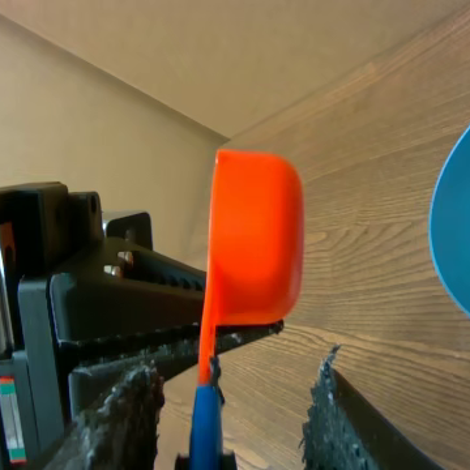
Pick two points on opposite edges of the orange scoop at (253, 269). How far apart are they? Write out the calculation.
Physical size ≈ 2.4 cm
Endpoints: (208, 266), (301, 273)
Apparent size = √((301 - 208)² + (273 - 266)²) = 93 px
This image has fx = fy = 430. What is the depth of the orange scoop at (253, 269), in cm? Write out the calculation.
Depth = focal length × physical size / apparent size = 430 × 2.4 / 93 = 11.1 cm
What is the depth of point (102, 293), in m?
0.13
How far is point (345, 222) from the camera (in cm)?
51.4
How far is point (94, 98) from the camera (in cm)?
80.0
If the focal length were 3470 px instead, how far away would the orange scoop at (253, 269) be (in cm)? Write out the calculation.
Depth = focal length × physical size / apparent size = 3470 × 2.4 / 93 = 89.5 cm
